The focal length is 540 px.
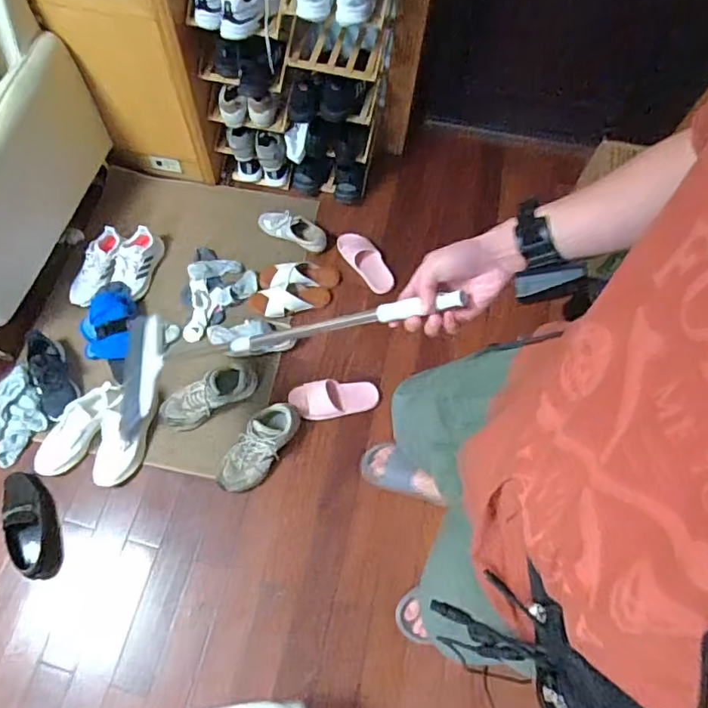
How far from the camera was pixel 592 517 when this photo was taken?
1.200ft

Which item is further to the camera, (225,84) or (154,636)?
(225,84)

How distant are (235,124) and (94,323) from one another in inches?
32.20

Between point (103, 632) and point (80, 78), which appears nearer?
point (103, 632)

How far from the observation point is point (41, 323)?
1.681 meters

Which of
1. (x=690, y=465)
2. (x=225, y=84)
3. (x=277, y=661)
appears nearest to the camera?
(x=690, y=465)

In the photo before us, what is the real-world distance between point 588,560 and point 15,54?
1.922 metres

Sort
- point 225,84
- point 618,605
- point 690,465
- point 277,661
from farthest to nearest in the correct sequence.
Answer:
point 225,84
point 277,661
point 618,605
point 690,465

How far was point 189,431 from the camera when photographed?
1589 millimetres

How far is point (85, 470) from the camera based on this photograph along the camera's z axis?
1534 millimetres

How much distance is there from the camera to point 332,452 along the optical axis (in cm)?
161.4

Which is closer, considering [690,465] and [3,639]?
[690,465]

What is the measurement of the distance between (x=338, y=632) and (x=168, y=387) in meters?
0.899

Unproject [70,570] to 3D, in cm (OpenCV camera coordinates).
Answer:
(-78.6, 59.1, 149.3)

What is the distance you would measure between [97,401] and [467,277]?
128.4cm

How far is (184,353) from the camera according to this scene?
66.27 inches

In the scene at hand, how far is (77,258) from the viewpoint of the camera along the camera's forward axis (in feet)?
5.849

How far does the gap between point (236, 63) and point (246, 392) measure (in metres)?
0.993

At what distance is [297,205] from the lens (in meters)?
2.072

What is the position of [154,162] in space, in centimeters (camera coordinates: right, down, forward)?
(-79.7, -76.3, 201.2)

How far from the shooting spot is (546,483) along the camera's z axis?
16.40 inches

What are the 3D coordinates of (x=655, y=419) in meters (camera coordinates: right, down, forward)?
(0.156, 0.032, 0.301)

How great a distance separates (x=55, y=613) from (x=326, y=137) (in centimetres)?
163.8
